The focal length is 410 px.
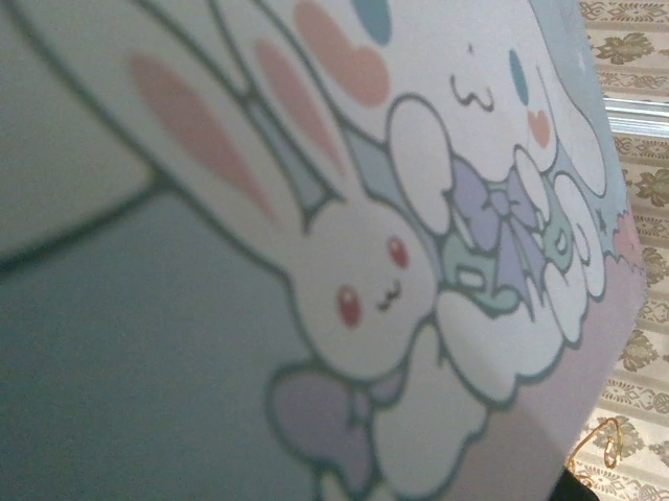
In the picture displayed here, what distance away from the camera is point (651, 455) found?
620 millimetres

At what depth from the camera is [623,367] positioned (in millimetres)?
649

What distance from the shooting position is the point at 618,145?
0.719m

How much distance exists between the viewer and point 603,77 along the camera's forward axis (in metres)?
0.664

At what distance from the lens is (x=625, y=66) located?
629 mm

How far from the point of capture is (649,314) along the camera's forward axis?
0.651m

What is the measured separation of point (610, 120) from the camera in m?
0.715

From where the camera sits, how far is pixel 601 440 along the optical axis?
64.1 cm

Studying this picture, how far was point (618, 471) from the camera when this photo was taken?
0.625 m
